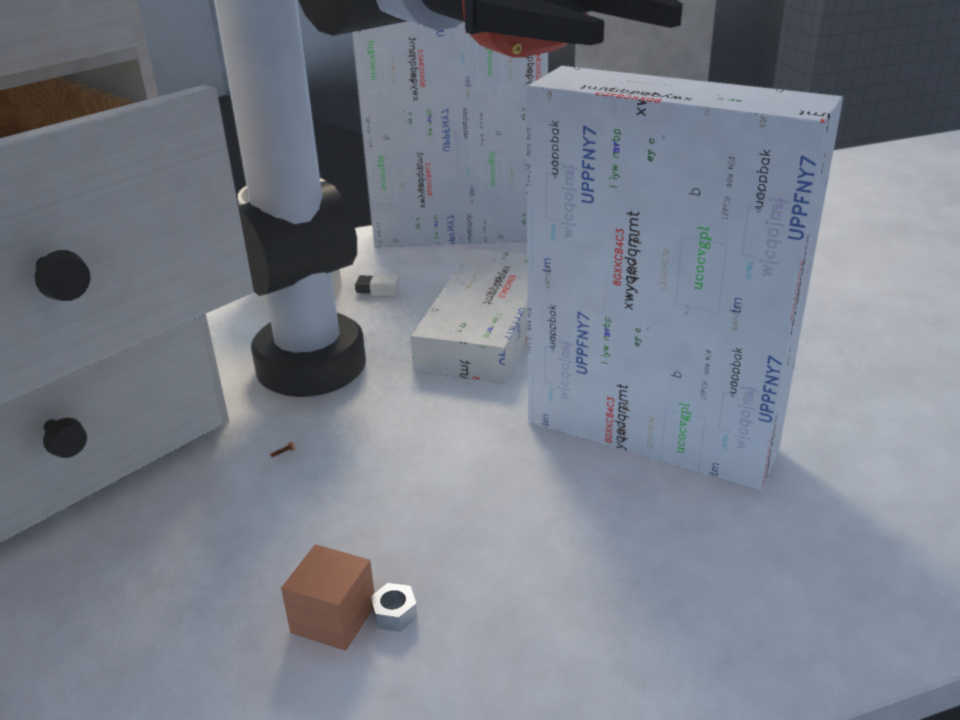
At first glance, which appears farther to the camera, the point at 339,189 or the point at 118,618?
the point at 339,189

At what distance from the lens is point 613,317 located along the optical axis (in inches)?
25.84

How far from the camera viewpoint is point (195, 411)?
28.24 inches

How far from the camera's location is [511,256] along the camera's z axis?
3.037 ft

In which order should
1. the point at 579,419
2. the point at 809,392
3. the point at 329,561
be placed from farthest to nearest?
the point at 809,392 > the point at 579,419 > the point at 329,561

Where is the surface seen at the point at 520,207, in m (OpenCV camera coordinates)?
(0.045, -0.170, 1.019)

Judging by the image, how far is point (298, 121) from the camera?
688 millimetres

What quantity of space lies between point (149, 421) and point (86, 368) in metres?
0.072

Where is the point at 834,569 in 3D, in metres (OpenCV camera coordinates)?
(0.233, 0.138, 0.600)

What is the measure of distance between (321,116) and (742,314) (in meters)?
3.863

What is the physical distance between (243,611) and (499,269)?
1.439 ft

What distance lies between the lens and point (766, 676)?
1.740 feet

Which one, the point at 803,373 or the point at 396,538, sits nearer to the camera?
the point at 396,538

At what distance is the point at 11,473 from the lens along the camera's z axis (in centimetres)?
62.0

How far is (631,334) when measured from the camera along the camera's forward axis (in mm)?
656

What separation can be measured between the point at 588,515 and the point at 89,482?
0.364 meters

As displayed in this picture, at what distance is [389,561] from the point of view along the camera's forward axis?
2.029 ft
